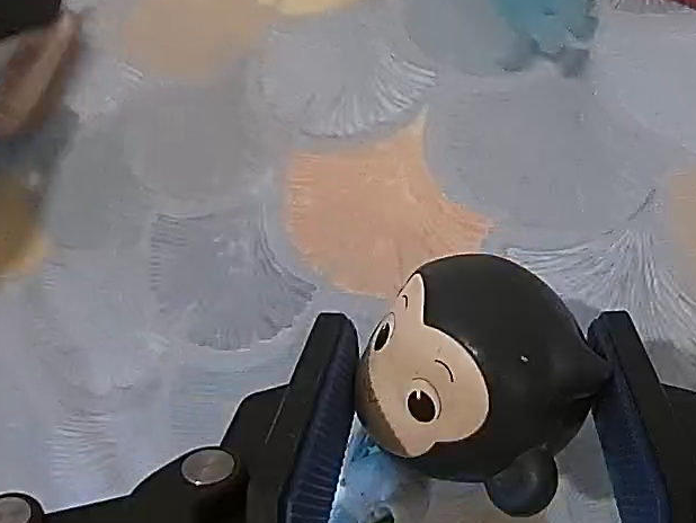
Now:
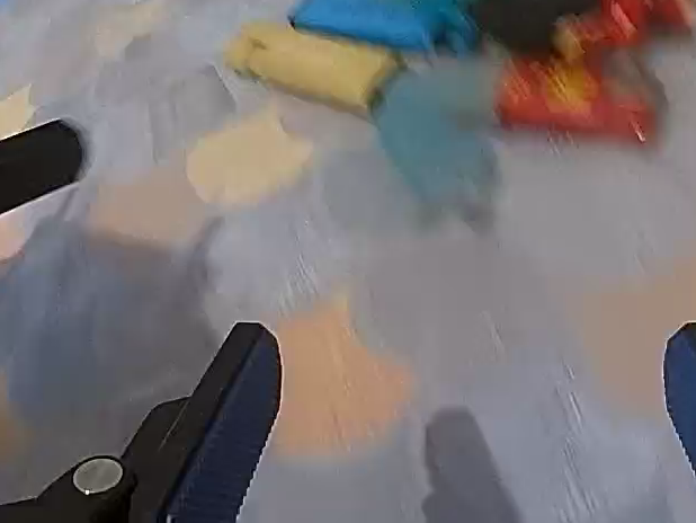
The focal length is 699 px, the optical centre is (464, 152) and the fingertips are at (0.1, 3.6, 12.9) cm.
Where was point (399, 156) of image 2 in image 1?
out of view
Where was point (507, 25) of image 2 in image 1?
out of view
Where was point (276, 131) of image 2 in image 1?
out of view
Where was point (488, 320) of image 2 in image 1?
[574, 177]
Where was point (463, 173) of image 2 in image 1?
[560, 14]
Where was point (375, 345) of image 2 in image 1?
[452, 189]
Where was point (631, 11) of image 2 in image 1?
out of view
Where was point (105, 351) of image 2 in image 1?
[140, 156]
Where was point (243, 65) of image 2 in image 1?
out of view
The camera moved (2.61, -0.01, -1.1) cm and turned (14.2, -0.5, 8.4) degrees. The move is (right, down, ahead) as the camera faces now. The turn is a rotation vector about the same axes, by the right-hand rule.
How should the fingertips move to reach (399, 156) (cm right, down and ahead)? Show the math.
Same point in image 1: out of view, so can't triangulate
Estimated depth ≈ 21.9 cm
Right of the camera = (x − centre x) × depth / focal length = (399 − 464) × 21.9 / 699 = -2.0 cm
Down from the camera = (y − centre y) × depth / focal length = (156 − 152) × 21.9 / 699 = 0.1 cm
From the fingertips = (right, down, depth) − fingertips = (-2.0, 0.1, 21.9) − (0.1, 3.6, 12.9) = (-2.1, -3.5, 9.0) cm
Would the fingertips close on that exact spot? no
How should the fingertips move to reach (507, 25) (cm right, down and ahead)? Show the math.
Same point in image 1: out of view, so can't triangulate
Estimated depth ≈ 21.2 cm
Right of the camera = (x − centre x) × depth / focal length = (507 − 464) × 21.2 / 699 = 1.3 cm
Down from the camera = (y − centre y) × depth / focal length = (25 − 152) × 21.2 / 699 = -3.9 cm
From the fingertips = (right, down, depth) − fingertips = (1.3, -3.9, 21.2) − (0.1, 3.6, 12.9) = (1.2, -7.5, 8.3) cm
Would the fingertips close on that exact spot? no
